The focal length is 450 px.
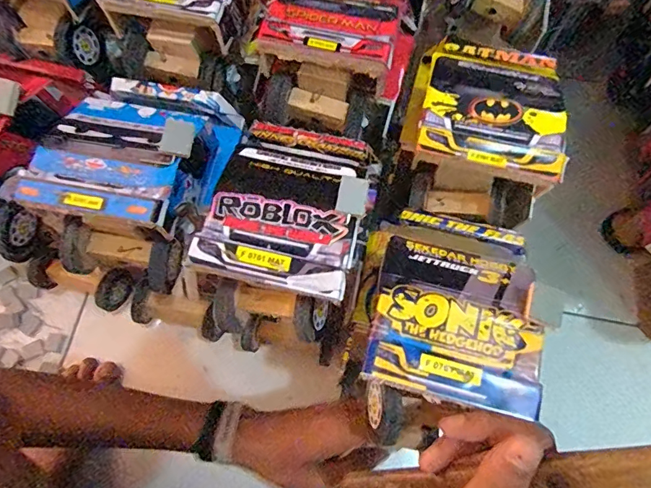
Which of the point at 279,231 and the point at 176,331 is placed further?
the point at 176,331

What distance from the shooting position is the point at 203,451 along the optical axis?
0.366 m

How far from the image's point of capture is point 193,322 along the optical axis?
0.523 m

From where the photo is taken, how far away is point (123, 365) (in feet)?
1.893

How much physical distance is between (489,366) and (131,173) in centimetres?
26.3

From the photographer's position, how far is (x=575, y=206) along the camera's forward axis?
2.107 ft

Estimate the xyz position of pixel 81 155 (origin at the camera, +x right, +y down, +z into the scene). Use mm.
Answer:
(-170, -61, 312)

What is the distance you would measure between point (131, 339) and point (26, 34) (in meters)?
0.365

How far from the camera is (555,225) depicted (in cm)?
66.0

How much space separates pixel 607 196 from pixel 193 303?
566mm

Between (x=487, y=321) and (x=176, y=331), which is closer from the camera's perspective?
(x=487, y=321)

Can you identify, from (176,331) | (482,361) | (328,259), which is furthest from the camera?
(176,331)

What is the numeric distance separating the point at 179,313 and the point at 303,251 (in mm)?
284

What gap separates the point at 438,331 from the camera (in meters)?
0.269

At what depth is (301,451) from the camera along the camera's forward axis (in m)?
0.356

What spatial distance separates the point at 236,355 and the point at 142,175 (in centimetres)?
32.5

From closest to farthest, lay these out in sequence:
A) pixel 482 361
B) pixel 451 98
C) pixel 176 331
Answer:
pixel 482 361
pixel 451 98
pixel 176 331

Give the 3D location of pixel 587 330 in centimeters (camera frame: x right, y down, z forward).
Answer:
(33.7, 11.1, 57.8)

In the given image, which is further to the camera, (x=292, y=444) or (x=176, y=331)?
(x=176, y=331)

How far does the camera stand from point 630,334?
0.587m

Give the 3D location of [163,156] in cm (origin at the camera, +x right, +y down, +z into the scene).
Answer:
(-11.1, -6.0, 30.8)

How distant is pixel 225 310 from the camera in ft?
1.109

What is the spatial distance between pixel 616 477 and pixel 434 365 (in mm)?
94
